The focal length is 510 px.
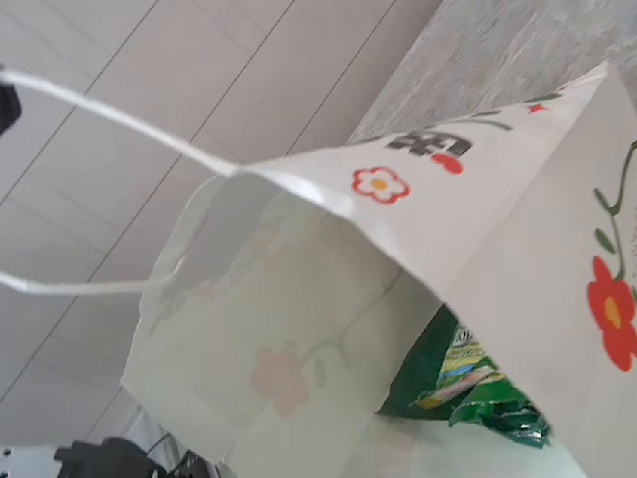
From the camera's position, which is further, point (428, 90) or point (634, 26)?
point (428, 90)

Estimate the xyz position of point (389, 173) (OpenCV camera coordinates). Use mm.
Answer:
(23, -19, 158)

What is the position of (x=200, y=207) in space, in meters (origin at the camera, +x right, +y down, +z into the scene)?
(-0.039, -0.010, 0.185)

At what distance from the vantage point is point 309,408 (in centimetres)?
29.9

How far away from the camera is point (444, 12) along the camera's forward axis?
0.767 meters

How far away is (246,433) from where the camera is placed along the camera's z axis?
26.3 cm

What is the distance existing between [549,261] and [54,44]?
2.361 feet

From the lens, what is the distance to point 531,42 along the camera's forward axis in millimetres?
549

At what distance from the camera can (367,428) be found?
12.53 inches

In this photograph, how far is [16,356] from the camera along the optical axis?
0.773m

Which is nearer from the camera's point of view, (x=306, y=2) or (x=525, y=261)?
(x=525, y=261)

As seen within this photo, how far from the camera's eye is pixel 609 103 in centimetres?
25.3

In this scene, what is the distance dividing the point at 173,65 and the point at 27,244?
29.5 centimetres

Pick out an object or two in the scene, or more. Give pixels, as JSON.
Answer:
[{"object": "cord handle", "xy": [117, 114]}]

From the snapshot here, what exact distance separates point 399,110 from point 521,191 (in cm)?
56.7

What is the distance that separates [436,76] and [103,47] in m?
0.442

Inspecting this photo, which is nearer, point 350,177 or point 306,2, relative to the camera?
point 350,177

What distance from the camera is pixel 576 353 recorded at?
15.1 centimetres
